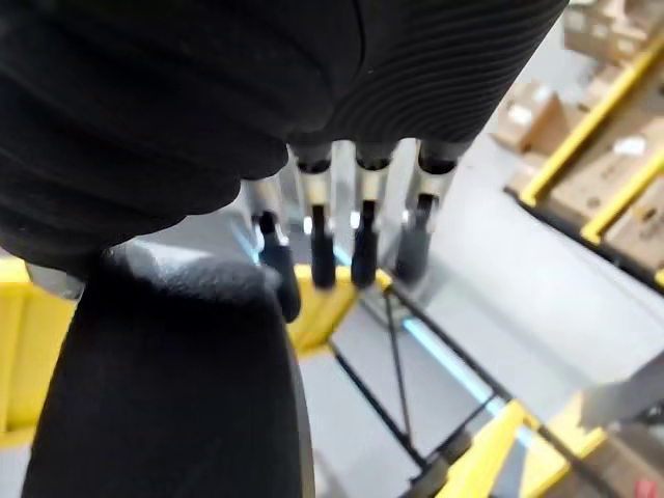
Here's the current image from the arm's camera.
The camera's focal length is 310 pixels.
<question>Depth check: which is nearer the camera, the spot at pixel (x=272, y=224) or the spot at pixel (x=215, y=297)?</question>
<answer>The spot at pixel (x=215, y=297)</answer>
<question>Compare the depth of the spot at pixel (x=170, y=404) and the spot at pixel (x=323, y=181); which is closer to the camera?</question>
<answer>The spot at pixel (x=170, y=404)</answer>
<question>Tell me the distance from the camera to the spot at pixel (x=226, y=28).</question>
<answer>1.7 inches</answer>
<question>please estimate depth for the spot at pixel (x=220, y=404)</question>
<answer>2.8 inches</answer>
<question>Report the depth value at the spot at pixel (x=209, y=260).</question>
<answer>4.0 inches</answer>
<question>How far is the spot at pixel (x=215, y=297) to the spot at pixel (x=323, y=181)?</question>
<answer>2.4 inches</answer>
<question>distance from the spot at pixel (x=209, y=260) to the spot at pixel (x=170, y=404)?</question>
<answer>1.8 inches</answer>
